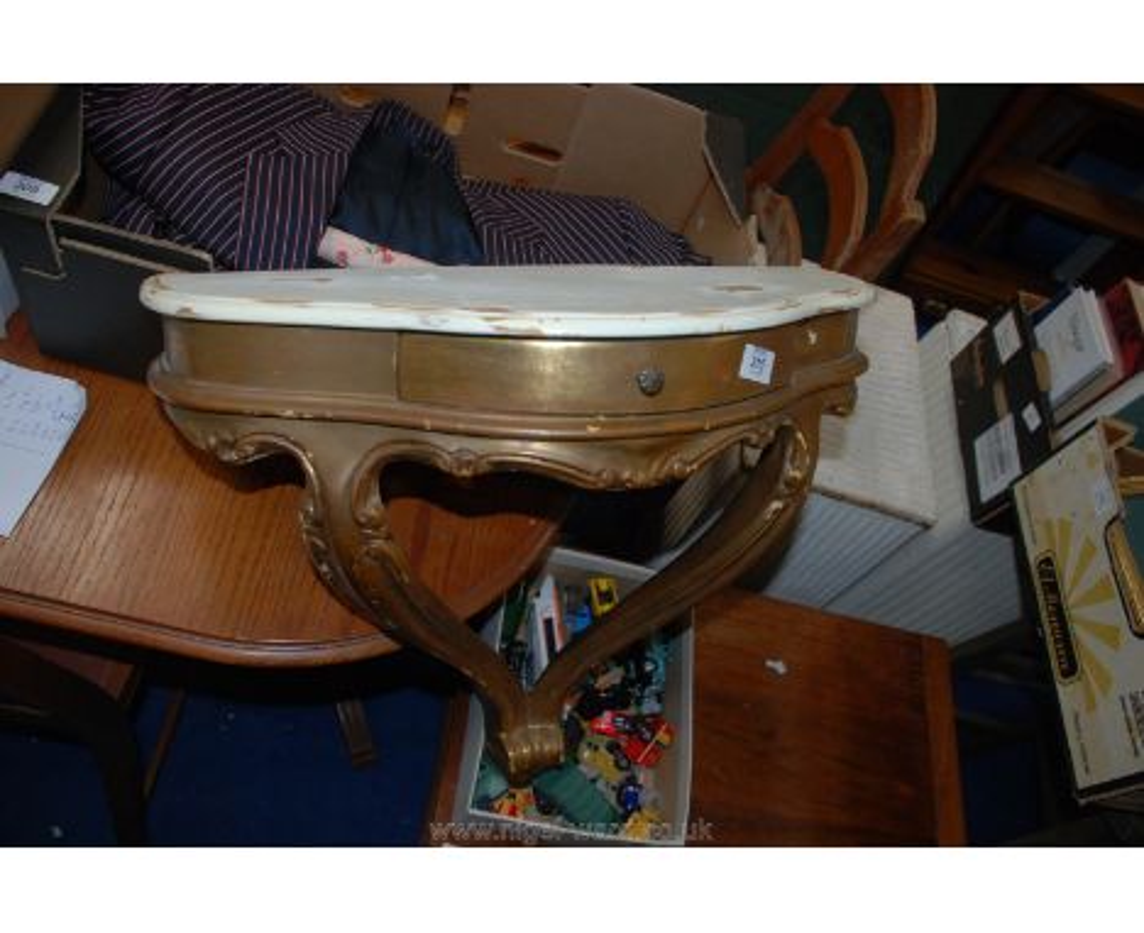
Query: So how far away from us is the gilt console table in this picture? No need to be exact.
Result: Approx. 1.0 m.
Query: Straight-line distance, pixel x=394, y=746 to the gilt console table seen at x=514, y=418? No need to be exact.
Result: Approx. 1.1 m.
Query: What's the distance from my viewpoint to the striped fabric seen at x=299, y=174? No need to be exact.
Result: Approx. 1.5 m.
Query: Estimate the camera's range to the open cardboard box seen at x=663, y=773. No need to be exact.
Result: Approx. 1.6 m.
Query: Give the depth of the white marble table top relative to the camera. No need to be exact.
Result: Approx. 1.0 m.
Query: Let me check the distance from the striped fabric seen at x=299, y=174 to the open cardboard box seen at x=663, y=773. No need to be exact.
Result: Approx. 1.0 m.
